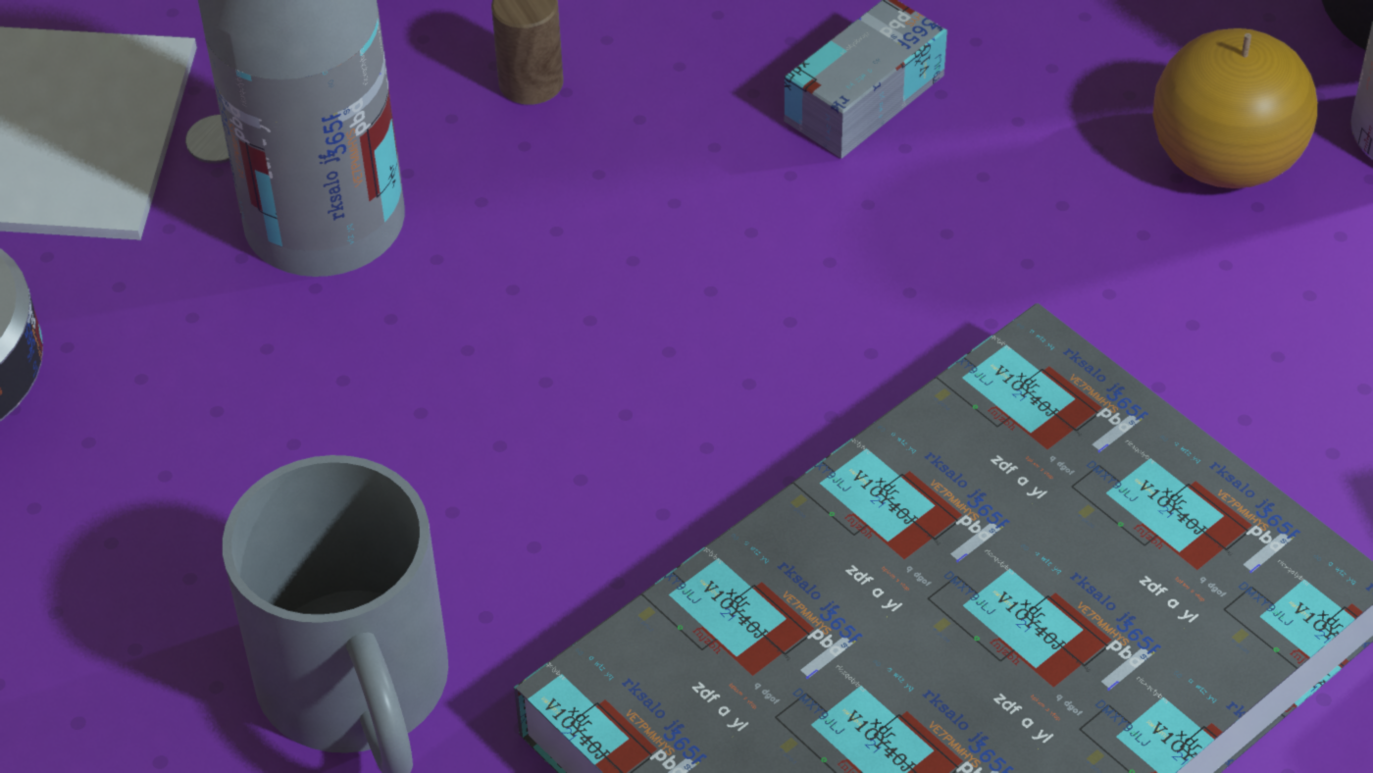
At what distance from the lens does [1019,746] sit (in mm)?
950

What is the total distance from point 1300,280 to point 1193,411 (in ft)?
0.26

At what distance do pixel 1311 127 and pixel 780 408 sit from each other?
0.771 ft

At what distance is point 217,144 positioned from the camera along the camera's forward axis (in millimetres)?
1167

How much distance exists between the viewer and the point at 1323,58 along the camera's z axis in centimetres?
119.0

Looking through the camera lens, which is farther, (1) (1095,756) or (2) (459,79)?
(2) (459,79)

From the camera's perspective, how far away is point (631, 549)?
1.04 m

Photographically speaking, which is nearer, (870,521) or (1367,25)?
(870,521)

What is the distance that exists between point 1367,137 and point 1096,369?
0.18 meters

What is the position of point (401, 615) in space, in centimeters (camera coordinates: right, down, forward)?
(-9.2, 7.4, 94.5)

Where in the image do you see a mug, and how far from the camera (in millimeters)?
(330, 565), 1013 millimeters

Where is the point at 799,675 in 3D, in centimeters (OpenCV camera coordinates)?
(3.8, 9.6, 96.9)

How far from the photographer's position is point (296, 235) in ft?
3.63

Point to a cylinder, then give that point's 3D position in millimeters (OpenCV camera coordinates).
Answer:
[528, 49], at (-63, -133, 1156)

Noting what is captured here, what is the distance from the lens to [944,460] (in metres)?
1.02

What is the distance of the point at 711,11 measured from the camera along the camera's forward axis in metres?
1.21

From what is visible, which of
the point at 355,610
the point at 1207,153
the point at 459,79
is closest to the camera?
the point at 355,610

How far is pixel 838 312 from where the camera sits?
3.638ft

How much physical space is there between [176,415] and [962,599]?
30.5 cm
